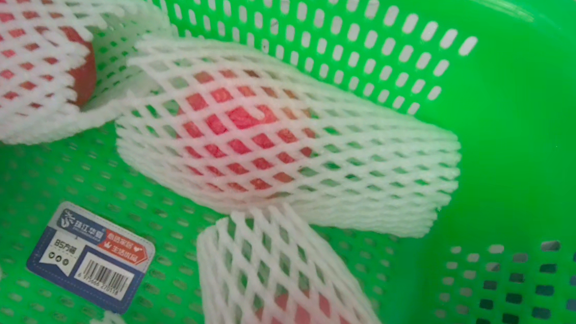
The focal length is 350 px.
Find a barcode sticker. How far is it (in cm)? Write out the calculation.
Pixel: (90, 255)
Opposite edges: (43, 233), (140, 281)
Apparent size = √((140 − 43)² + (281 − 233)²) = 108 px
Real size ≈ 5.3 cm
Distance = focal length × real size ÷ apparent size = 350 × 5.3 ÷ 108 = 17.2 cm
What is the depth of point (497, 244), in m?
0.14
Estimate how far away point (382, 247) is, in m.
0.18
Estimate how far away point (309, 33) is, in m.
0.14
